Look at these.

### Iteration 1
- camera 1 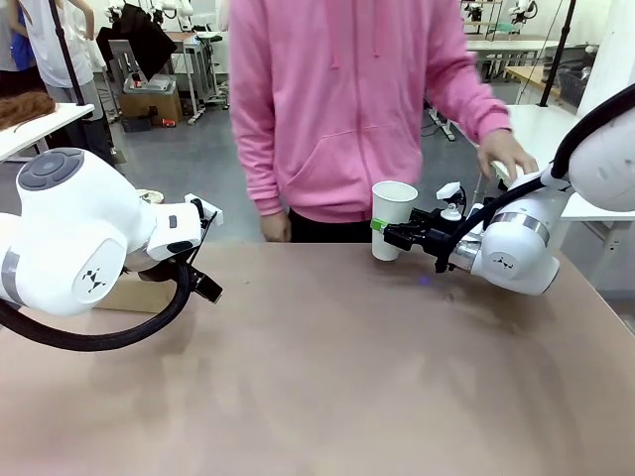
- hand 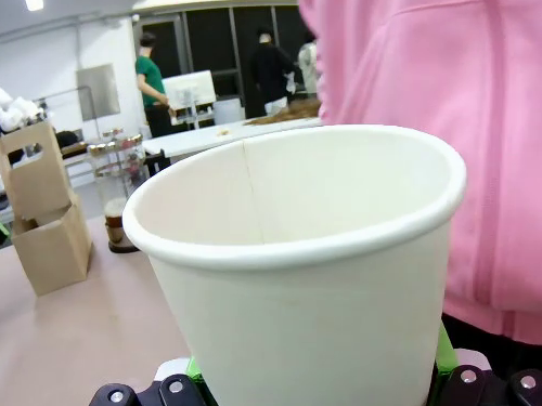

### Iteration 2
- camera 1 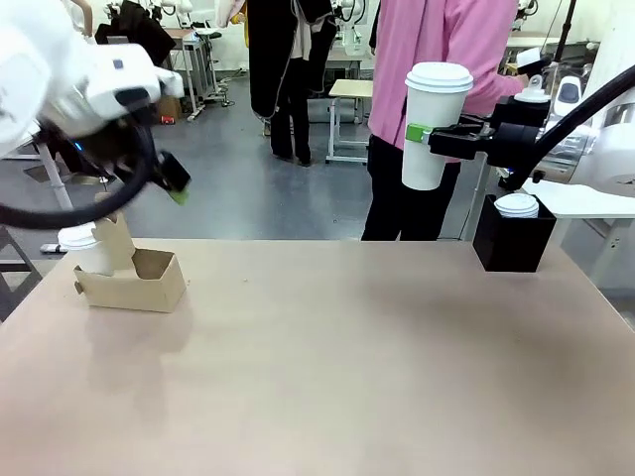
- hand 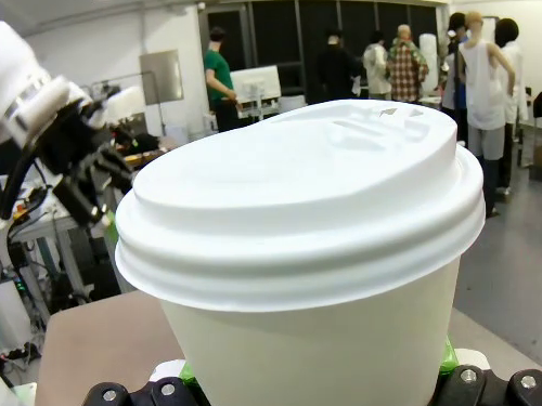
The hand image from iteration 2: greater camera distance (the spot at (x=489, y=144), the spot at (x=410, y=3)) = the spot at (x=410, y=3)
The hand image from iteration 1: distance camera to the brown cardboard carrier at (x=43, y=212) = 2 ft

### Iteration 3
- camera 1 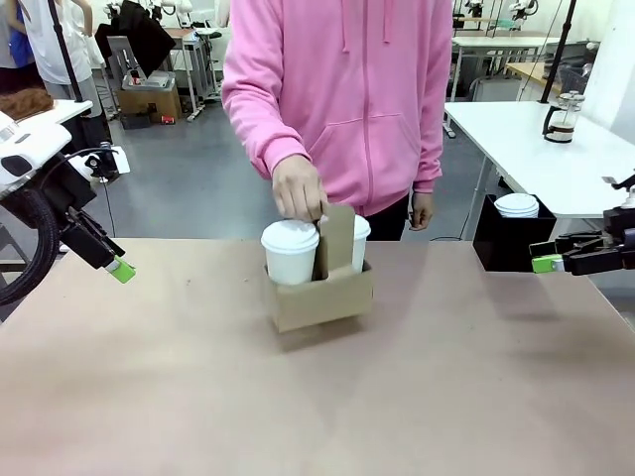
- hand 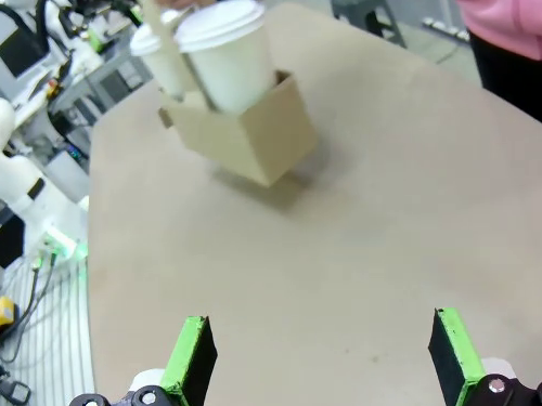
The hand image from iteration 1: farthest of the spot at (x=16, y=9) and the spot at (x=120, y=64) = the spot at (x=120, y=64)
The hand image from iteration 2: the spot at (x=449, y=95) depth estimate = 10 ft
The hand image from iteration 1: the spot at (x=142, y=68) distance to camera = 13 ft
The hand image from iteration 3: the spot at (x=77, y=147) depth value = 7 ft
